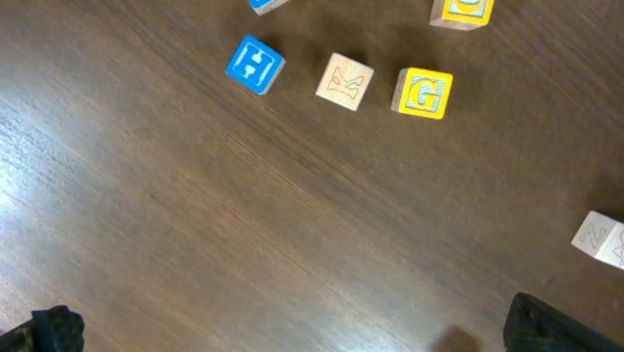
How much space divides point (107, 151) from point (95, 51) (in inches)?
3.10

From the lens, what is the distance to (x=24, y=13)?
0.984 ft

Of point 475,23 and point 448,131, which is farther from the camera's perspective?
point 448,131

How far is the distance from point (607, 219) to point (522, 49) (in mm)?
139

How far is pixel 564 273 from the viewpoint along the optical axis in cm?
34.1

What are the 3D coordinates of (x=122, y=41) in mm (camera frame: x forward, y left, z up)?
(304, 148, 104)

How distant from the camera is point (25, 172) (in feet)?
1.067

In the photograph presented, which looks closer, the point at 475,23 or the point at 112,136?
the point at 475,23

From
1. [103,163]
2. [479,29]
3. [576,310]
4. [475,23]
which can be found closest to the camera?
[475,23]

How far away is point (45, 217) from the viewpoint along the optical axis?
13.12 inches

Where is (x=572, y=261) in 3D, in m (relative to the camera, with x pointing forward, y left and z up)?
(0.339, -0.210, -0.070)

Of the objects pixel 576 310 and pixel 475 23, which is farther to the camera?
pixel 576 310

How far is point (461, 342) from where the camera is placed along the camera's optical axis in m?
0.355

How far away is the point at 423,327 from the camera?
1.154ft

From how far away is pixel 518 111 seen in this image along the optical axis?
1.032 feet

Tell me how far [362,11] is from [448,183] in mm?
146

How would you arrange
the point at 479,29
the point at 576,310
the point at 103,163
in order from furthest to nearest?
1. the point at 576,310
2. the point at 103,163
3. the point at 479,29

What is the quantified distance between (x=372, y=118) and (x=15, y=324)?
14.78 inches

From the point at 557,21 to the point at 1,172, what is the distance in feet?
1.493

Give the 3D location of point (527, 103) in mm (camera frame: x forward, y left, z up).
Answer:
(314, -160, 54)

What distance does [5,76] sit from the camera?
309mm

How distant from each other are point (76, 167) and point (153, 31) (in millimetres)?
130

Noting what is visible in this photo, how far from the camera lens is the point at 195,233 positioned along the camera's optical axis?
0.336 meters
